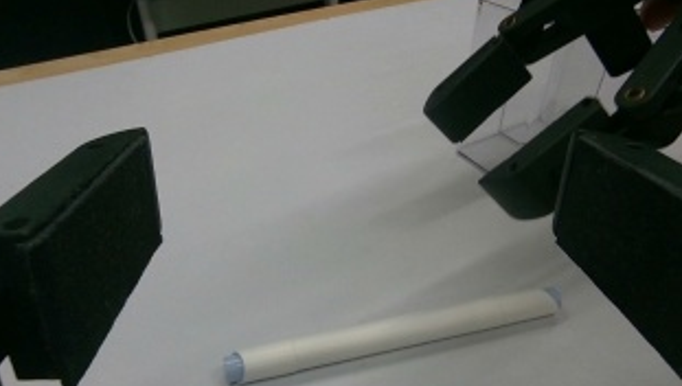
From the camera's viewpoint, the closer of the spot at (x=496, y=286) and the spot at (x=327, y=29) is the spot at (x=496, y=286).
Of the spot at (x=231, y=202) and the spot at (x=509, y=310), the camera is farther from the spot at (x=231, y=202).
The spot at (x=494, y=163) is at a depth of 31.5 cm.
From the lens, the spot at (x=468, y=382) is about 19.7 cm away.
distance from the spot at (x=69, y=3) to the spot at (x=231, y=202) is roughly 180.1 cm
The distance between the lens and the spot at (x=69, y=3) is 166.6 cm.
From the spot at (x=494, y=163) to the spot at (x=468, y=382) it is 16.0 cm.
